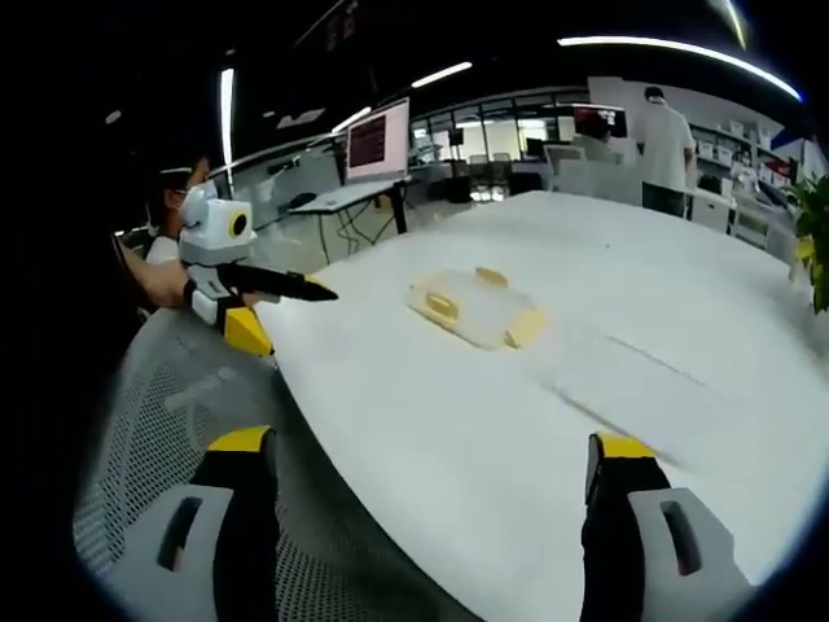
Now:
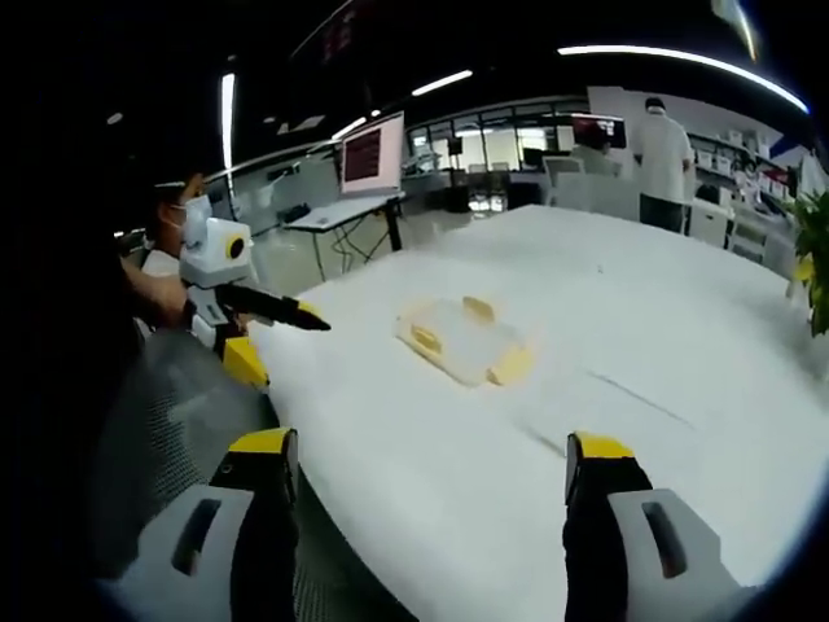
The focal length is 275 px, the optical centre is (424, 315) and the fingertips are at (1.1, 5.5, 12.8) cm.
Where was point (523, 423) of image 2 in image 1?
[544, 383]
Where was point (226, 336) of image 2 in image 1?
[227, 307]
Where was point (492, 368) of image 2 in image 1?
[510, 332]
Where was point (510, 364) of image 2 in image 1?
[525, 327]
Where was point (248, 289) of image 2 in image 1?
[251, 267]
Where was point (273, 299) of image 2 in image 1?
[278, 275]
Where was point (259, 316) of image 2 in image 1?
[265, 294]
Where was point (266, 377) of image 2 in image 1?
[270, 347]
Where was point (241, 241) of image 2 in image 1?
[244, 218]
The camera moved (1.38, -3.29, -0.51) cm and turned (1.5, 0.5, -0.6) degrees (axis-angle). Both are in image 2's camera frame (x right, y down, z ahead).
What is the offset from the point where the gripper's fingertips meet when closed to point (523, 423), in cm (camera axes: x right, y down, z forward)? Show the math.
Same point in image 1: (544, 383)
Lens distortion: too large to triangulate
Estimated depth ~ 23.5 cm
Right of the camera ~ 9.5 cm
Down from the camera ~ 10.3 cm
Offset = (right, down, depth) - fingertips = (9.5, 10.3, 23.5) - (1.1, 5.5, 12.8) = (8.4, 4.8, 10.7) cm
Between the fingers? no
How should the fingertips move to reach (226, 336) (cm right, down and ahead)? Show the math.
Same point in image 1: (227, 307)
Lens distortion: too large to triangulate
Estimated depth ~ 19.1 cm
Right of the camera ~ -17.0 cm
Down from the camera ~ 1.8 cm
Offset = (right, down, depth) - fingertips = (-17.0, 1.8, 19.1) - (1.1, 5.5, 12.8) = (-18.1, -3.7, 6.3) cm
Between the fingers? no
